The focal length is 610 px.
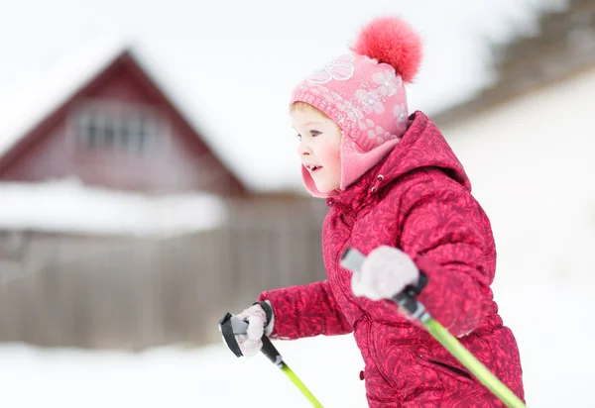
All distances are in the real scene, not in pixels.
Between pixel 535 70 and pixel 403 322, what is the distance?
5.46 m

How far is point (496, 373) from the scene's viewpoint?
5.17 feet

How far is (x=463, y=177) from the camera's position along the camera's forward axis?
1658mm

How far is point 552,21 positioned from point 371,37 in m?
8.91

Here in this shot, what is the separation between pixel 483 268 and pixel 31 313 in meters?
6.59

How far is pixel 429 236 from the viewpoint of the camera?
1.45 metres

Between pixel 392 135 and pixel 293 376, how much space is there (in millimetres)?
851

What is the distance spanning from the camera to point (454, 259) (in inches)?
54.8

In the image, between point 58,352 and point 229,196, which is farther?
point 229,196

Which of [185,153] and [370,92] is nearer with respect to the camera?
[370,92]

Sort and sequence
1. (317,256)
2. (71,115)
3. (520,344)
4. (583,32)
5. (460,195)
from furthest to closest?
(71,115) > (317,256) > (583,32) > (520,344) > (460,195)

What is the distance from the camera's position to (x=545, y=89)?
20.8 feet

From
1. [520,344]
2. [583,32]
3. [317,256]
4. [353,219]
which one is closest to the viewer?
[353,219]

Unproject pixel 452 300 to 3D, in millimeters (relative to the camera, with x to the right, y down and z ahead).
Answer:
(332, 207, 1299)

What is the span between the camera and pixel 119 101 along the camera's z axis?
12.5 metres

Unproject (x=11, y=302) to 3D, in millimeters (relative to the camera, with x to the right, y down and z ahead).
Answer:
(-3280, 1131, 6957)

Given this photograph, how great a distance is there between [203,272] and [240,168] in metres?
5.86

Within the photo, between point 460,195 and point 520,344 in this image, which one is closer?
point 460,195

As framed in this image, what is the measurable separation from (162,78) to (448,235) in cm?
1188

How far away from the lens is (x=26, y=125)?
38.2ft

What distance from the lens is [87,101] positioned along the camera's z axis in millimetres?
12328

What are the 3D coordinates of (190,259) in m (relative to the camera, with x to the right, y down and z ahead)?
(-1.32, 0.69, 7.52)

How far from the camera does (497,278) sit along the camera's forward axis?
24.3ft
